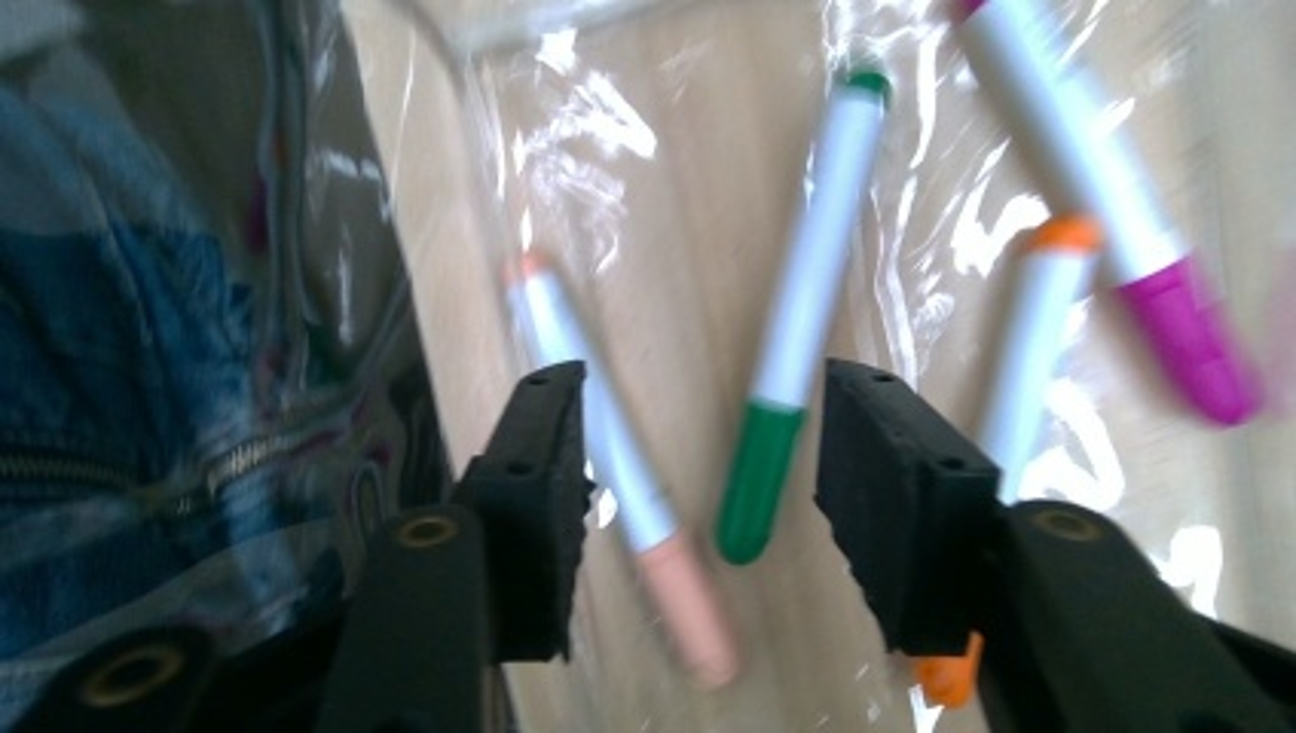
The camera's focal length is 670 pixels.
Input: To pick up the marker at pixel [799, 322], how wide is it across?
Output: 1.6 cm
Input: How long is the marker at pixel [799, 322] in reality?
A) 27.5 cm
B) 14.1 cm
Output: B
